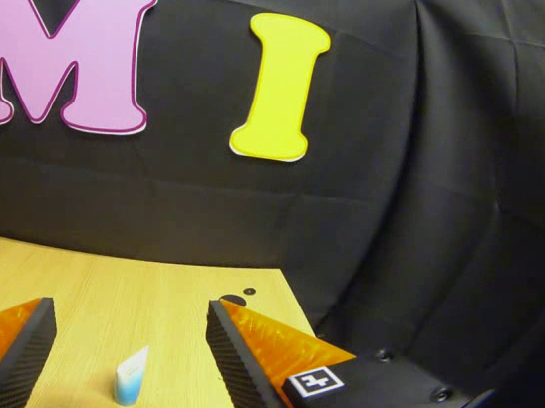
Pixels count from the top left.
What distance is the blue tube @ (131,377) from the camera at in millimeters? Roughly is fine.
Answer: ~281 millimeters
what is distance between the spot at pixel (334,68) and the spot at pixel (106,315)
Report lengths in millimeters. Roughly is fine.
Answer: ~643 millimeters
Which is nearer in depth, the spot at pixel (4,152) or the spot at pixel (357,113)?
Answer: the spot at pixel (4,152)
